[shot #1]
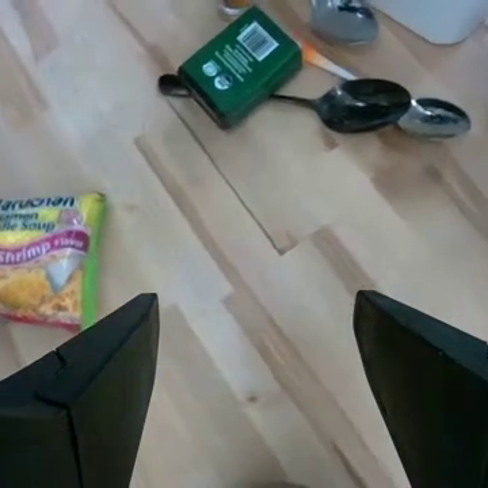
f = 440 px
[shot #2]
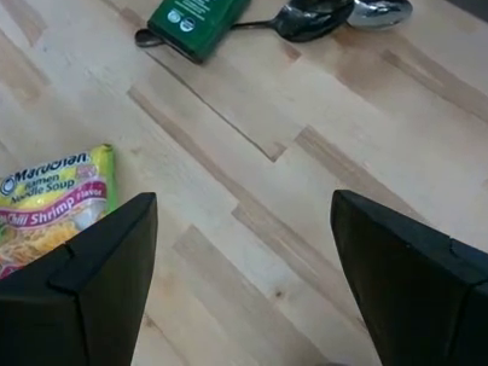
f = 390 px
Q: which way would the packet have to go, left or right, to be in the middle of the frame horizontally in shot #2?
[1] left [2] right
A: 2
